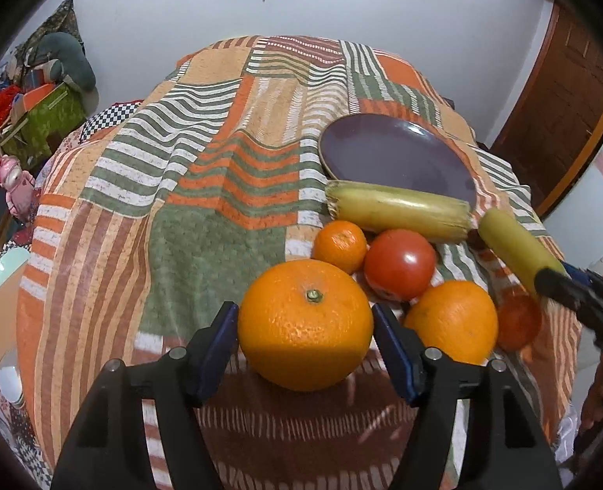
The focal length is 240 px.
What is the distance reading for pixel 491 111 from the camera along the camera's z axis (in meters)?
1.327

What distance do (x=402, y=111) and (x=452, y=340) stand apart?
1.272ft

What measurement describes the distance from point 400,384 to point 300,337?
42 mm

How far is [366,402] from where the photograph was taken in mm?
110

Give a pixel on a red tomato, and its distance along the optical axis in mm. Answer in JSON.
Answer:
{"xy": [400, 262], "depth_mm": 136}

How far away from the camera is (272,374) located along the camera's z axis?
93mm

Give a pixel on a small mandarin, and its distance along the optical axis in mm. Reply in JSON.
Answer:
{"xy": [341, 245], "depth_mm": 155}

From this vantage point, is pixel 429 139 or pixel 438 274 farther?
pixel 429 139

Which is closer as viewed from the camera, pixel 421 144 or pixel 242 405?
pixel 242 405

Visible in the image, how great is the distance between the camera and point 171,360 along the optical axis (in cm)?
6.7

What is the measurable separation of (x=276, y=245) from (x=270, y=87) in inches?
11.31

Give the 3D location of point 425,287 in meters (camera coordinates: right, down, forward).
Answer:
(0.077, 0.027, 0.136)

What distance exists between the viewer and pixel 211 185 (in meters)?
0.184

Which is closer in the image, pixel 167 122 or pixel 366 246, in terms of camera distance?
pixel 366 246

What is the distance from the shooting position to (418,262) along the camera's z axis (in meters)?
0.135

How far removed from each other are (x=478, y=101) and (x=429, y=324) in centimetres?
211.8

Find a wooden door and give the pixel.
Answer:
(560, 108)

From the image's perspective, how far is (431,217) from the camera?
15.1cm

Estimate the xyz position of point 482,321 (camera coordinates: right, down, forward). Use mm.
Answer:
(101, 43, 102)

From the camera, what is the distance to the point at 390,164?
0.248m

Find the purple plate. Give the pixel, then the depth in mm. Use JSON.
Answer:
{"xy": [384, 155], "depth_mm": 255}
